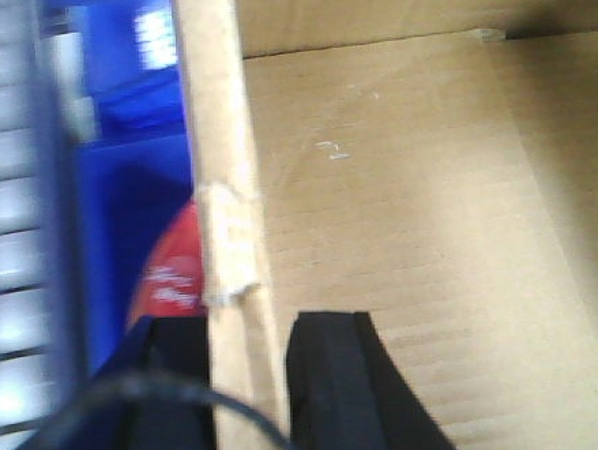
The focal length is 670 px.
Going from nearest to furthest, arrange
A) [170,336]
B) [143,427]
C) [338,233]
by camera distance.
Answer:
[143,427] < [170,336] < [338,233]

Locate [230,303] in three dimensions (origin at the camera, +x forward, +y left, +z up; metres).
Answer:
(0.095, 0.010, -0.011)

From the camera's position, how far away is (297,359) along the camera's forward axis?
0.100m

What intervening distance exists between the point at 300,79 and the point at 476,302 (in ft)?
0.440

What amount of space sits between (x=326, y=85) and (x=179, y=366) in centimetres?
25.7

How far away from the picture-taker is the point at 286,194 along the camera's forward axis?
0.317m

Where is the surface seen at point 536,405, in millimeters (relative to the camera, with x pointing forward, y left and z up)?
(299, -97, -74)

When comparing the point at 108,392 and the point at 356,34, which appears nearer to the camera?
the point at 108,392

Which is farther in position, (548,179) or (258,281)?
(548,179)

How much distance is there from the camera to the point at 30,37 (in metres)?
0.476

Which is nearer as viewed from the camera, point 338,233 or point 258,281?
point 258,281

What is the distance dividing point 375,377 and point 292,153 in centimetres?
23.6

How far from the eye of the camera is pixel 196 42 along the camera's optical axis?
0.105m

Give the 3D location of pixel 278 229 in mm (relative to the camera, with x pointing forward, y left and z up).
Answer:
(311, 9, -2)

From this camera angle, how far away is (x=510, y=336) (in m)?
0.306

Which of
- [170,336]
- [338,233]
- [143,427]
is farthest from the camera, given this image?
[338,233]

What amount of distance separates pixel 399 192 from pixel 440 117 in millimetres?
47

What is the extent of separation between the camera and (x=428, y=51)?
1.146ft

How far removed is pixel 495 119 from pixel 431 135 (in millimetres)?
34

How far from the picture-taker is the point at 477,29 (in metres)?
0.354

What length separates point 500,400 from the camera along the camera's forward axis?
0.297m

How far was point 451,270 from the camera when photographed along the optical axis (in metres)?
0.313

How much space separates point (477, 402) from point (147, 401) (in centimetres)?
23.1
